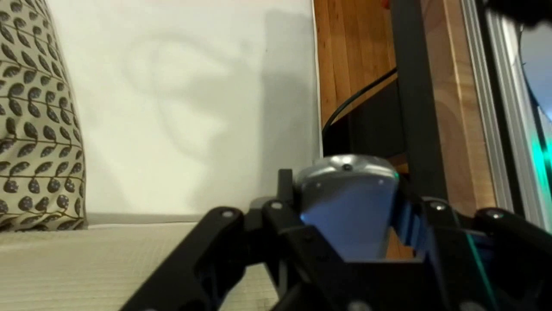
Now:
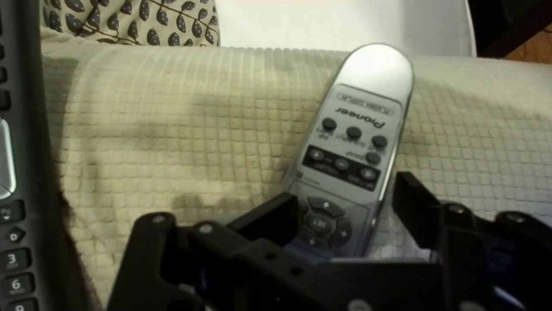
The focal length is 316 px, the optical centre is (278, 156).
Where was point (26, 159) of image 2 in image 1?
out of view
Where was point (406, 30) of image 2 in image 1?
[264, 170]
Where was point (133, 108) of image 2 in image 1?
out of view
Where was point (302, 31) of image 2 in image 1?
[168, 170]
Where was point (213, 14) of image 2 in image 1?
[74, 162]
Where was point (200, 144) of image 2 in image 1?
out of view
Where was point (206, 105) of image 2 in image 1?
out of view
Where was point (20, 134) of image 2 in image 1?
out of view
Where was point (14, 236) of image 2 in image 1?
out of view
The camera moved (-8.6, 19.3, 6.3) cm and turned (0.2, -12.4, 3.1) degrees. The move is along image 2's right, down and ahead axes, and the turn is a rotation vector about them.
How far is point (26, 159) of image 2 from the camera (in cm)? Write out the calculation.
Same point in image 1: out of view, so can't triangulate
Estimated depth ≈ 13.1 cm
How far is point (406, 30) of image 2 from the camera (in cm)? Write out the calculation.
Same point in image 1: (264, 170)
Lens distortion: small
Without the rotation = (264, 170) rotated by (-0.2, 12.4, -3.1) degrees = (334, 170)
Disparity in y = 170 − 30 = 140 px
Pixels from centre = 170 − 156 = 14 px
Depth = (focal length × move down − pixels from centre × move ahead) / disparity = (316 × 19.3 − 14 × 6.3) / 140 = (6098.8 − 88.2) / 140 = 6010.6 / 140 = 42.9 cm
